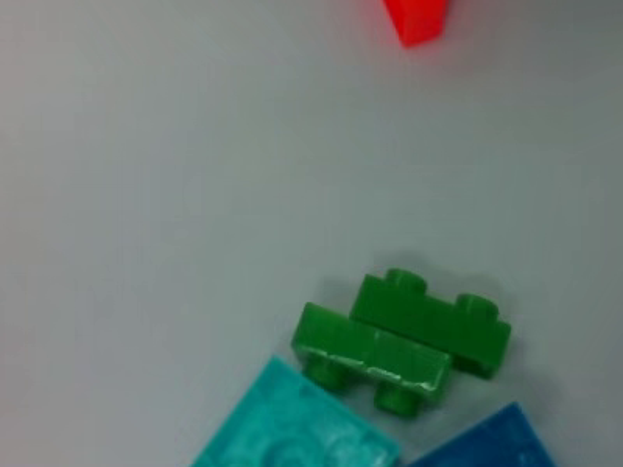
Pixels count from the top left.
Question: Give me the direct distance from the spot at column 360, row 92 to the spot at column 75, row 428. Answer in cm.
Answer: 9.5

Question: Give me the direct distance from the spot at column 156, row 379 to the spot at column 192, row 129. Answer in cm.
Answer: 5.6

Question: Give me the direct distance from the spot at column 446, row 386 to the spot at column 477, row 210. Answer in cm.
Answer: 4.0

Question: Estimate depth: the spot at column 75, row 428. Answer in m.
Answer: 0.195

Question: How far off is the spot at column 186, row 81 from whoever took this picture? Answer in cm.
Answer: 21.9

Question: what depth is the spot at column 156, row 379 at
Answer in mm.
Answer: 197

